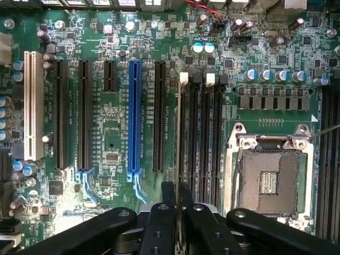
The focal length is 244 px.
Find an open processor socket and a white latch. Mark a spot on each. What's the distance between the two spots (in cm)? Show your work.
Open processor socket: pixel (268, 181), depth ~ 20.7 cm
White latch: pixel (182, 77), depth ~ 18.6 cm
Gap across the image ~ 11.5 cm
Depth gap = 20.7 - 18.6 = 2.1 cm
Total distance = sqrt(gap across the image**2 + depth gap**2) = sqrt(11.5**2 + 2.1**2) = 11.7 cm
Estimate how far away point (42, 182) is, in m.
0.206
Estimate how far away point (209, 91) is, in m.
0.198
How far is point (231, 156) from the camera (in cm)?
20.6
